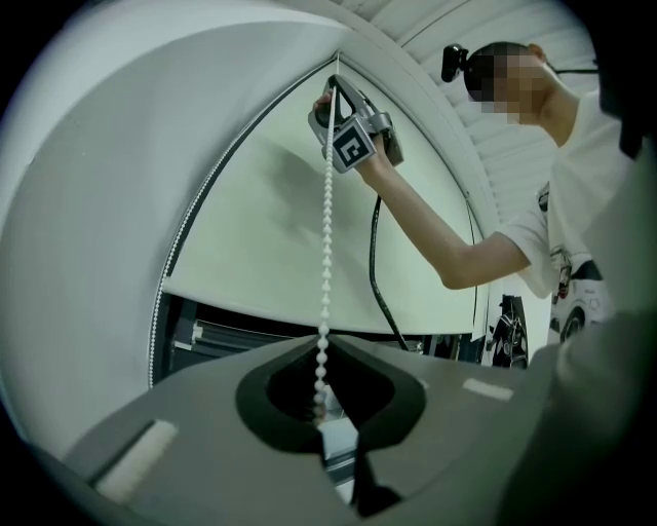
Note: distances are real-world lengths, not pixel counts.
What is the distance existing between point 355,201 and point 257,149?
0.765 feet

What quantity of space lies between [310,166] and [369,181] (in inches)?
5.27

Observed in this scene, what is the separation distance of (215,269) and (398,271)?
15.40 inches

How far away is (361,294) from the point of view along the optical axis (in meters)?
0.310

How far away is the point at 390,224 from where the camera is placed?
1.285ft

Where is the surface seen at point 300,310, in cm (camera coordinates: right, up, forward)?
(-4.4, -8.1, 24.2)

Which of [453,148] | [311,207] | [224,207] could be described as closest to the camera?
[224,207]

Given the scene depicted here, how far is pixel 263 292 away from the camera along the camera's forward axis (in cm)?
21.8

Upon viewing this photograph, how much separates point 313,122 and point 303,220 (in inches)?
6.42

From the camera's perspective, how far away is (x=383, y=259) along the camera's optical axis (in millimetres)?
356

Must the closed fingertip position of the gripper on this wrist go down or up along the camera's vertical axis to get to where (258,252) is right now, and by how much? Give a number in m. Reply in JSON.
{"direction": "up", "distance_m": 0.066}

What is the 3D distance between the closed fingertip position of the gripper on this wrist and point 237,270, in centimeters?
17.1

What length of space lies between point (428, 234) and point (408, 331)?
27.8cm

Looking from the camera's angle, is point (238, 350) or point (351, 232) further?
point (351, 232)

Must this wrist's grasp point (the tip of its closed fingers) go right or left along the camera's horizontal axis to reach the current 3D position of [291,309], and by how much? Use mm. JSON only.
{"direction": "left", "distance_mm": 65}

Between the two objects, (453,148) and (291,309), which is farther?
(453,148)

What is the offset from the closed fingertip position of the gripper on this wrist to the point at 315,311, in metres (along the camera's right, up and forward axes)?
(-0.028, -0.033, 0.143)

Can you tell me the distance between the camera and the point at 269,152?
25.0cm

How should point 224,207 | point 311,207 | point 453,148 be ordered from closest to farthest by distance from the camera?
point 224,207 → point 311,207 → point 453,148

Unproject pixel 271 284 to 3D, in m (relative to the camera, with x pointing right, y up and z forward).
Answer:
(-0.085, -0.036, 0.226)

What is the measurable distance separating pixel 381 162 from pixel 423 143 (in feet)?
3.312

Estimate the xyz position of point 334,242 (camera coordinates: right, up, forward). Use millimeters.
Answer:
(13, 34, 294)

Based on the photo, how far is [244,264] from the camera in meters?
0.211

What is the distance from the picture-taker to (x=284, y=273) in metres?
0.239

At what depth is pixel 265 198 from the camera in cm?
23.9

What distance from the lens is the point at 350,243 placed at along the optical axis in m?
0.313

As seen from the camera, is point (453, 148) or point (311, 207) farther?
point (453, 148)
